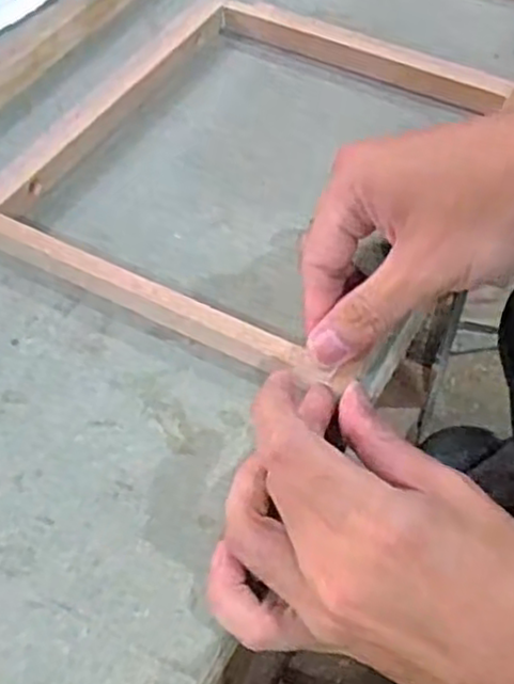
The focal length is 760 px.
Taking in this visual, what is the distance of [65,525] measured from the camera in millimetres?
276

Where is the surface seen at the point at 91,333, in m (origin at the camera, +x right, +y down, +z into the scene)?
(-0.069, -0.003, 0.327)

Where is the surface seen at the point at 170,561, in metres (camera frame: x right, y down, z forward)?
(-0.030, 0.077, 0.266)

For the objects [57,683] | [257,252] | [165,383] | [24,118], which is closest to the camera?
[57,683]

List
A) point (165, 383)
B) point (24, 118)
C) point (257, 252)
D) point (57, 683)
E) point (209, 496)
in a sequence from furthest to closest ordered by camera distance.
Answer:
1. point (24, 118)
2. point (257, 252)
3. point (165, 383)
4. point (209, 496)
5. point (57, 683)

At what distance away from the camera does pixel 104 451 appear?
0.293 m

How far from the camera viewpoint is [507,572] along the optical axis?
0.754 ft

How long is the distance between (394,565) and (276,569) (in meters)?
0.044

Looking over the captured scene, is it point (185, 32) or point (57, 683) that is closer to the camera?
point (57, 683)

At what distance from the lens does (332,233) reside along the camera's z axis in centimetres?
28.4

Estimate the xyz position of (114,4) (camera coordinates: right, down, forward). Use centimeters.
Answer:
(-8.3, -19.8, 46.4)

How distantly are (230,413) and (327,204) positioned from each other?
89 millimetres

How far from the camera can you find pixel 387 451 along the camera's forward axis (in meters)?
0.270

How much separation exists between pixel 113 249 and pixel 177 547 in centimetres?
14.8

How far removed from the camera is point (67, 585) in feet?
0.864

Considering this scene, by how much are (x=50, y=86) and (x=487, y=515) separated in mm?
330

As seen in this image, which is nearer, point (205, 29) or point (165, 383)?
point (165, 383)

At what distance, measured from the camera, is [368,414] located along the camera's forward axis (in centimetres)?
27.8

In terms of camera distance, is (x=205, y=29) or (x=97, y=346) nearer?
(x=97, y=346)

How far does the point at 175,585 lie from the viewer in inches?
10.27

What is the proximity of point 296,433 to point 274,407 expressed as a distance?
0.53 inches

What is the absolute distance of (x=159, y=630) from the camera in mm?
252

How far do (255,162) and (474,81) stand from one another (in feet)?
0.413
